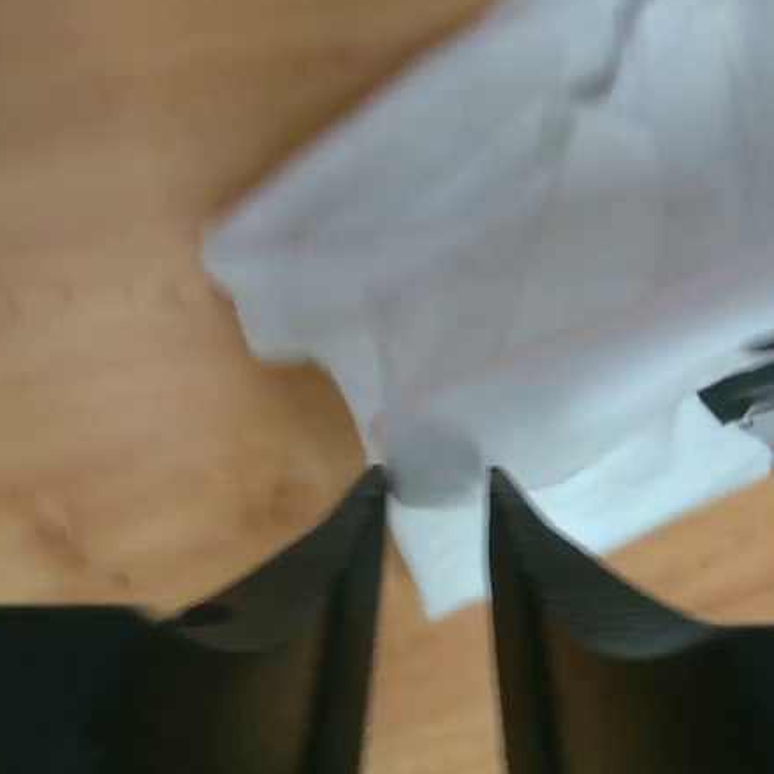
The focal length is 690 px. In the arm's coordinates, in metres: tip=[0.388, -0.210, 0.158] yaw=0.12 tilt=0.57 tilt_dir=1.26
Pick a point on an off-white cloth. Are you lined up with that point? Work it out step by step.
Off-white cloth: pixel (547, 236)
Where the gripper would land: (346, 324)
Gap right in the picture: about 0.086 m
Gap up in the picture: about 0.033 m
Picture right, in the arm's axes = (cos(yaw), sin(yaw)) = (cos(0.12), sin(0.12)) = (0.993, 0.120)
Picture up, in the arm's axes = (-sin(yaw), cos(yaw)) = (-0.120, 0.993)
Move = gap right * picture right + gap up * picture up = 0.086 * (0.993, 0.120) + 0.033 * (-0.120, 0.993) = (0.081, 0.043) m
Goal = tip + move = (0.388, -0.210) + (0.081, 0.043) = (0.469, -0.167) m
Length of the move = sqrt(0.081^2 + 0.043^2) = 0.092 m
Lined up (within 0.02 m)? 0.092 >= 0.02, so no
